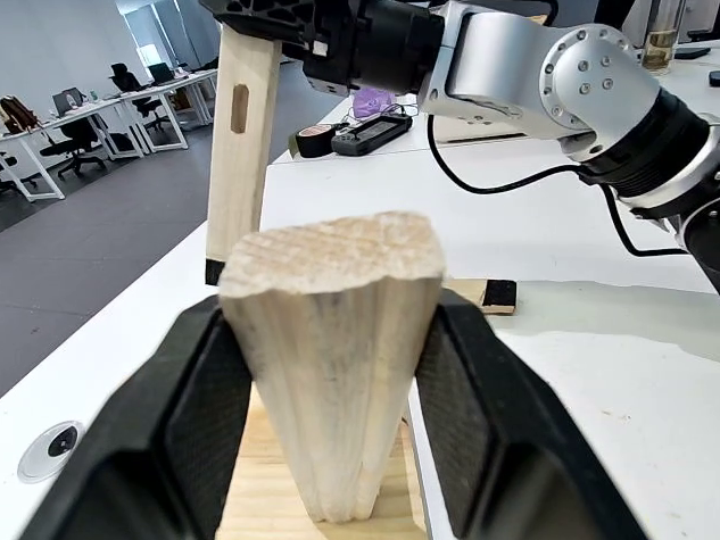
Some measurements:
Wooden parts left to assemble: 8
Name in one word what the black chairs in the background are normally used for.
Sitting
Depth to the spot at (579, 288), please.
31.2 centimeters
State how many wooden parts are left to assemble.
There are 8 wooden parts left to assemble.
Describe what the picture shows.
A gripper with black fingers holds a pale wooden piece over a white table, with a silver and black robot arm holding another wooden piece nearby and office desks and chairs in the background.
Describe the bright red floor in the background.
The floor in the background is grey, not bright red.
